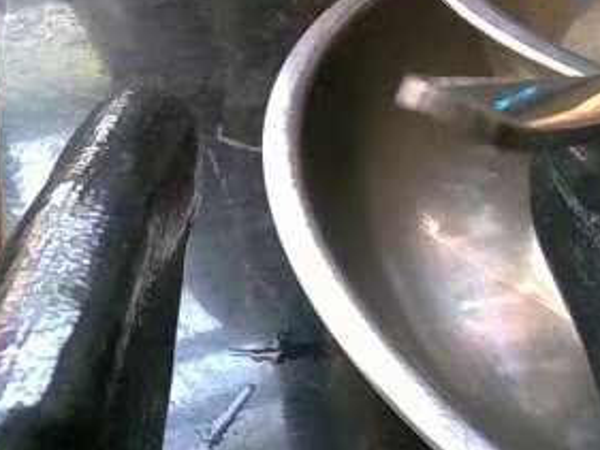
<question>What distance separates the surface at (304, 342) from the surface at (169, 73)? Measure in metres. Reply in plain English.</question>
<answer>From the surface at (304, 342) to the surface at (169, 73) it is 0.103m.</answer>
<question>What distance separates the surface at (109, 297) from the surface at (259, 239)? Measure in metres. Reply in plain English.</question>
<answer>From the surface at (109, 297) to the surface at (259, 239) it is 0.113m.</answer>
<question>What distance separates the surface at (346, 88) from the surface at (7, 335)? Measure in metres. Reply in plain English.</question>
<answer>From the surface at (346, 88) to the surface at (7, 335) it is 0.118m.</answer>
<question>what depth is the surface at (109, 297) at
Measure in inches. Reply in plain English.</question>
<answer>The surface at (109, 297) appears at a camera distance of 2.5in.</answer>
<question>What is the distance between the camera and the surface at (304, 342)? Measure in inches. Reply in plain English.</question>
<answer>The depth of the surface at (304, 342) is 6.2in.</answer>
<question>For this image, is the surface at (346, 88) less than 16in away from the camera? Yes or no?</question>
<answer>yes</answer>
